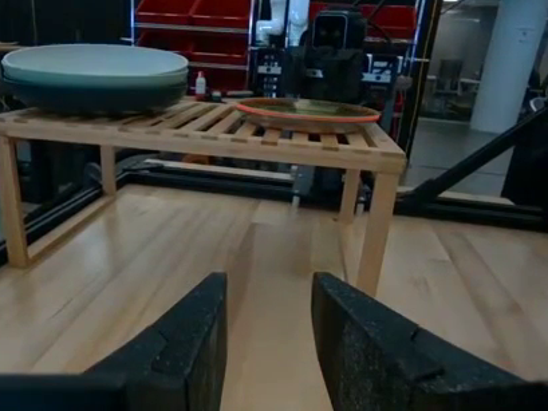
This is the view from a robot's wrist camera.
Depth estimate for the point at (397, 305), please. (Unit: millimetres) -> The point at (397, 305) has a depth from the camera of 470 millimetres.
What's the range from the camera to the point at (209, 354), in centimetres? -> The point at (209, 354) lies at roughly 7.4 centimetres from the camera.
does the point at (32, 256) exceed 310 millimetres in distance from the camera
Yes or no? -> Yes.
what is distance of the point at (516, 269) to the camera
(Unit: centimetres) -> The distance from the camera to the point at (516, 269) is 58.7 centimetres.
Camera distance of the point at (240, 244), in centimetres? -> The estimated depth of the point at (240, 244) from the camera is 58.1 centimetres.
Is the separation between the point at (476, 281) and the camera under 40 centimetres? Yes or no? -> No.
